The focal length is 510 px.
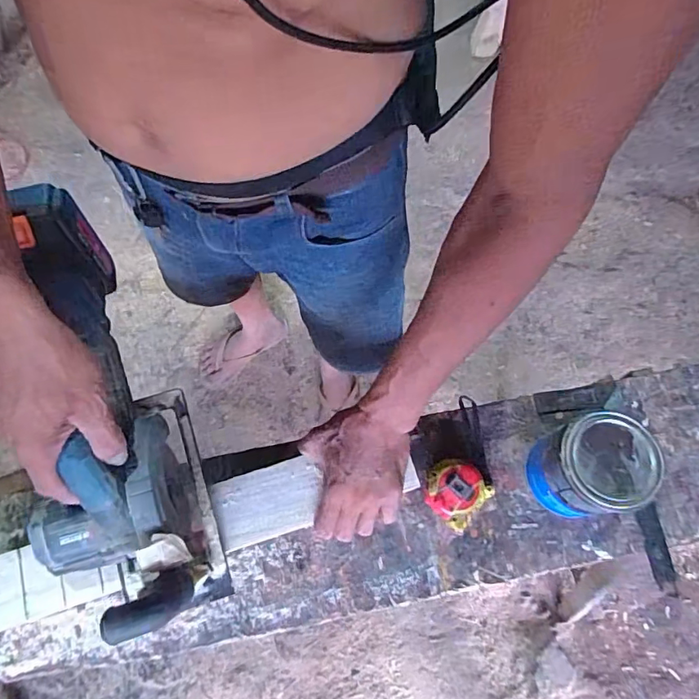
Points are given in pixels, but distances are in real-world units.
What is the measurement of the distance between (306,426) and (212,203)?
96.1 centimetres

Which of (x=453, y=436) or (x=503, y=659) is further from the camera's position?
(x=503, y=659)

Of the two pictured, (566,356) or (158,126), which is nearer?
(158,126)

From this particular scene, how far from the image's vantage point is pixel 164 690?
1.138 metres

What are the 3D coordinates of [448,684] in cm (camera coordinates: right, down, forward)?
(22.6, 76.5, 115.3)

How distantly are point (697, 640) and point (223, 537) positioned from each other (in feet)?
4.097

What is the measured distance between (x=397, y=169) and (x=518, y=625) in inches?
45.12

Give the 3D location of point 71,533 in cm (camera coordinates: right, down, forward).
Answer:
(-25.5, 16.9, 46.3)

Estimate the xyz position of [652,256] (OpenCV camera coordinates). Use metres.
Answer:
(0.904, -0.276, 1.504)

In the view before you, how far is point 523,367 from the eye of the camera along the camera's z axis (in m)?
1.423

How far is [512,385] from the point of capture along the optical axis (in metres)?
1.406

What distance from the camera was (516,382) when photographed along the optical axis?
1.408m

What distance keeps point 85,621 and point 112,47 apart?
60.1 centimetres

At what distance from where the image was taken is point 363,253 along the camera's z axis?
54.1 centimetres

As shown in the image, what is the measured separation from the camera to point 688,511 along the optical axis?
641 millimetres

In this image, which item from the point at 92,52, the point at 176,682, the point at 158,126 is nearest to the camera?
the point at 92,52

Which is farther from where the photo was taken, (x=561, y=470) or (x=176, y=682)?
(x=176, y=682)

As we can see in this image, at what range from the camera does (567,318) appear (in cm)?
144.4

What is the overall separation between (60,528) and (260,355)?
95.4cm

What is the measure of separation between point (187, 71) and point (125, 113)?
55 mm

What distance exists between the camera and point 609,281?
59.03 inches

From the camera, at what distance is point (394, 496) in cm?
55.4

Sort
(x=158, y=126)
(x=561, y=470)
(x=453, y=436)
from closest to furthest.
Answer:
(x=158, y=126)
(x=561, y=470)
(x=453, y=436)
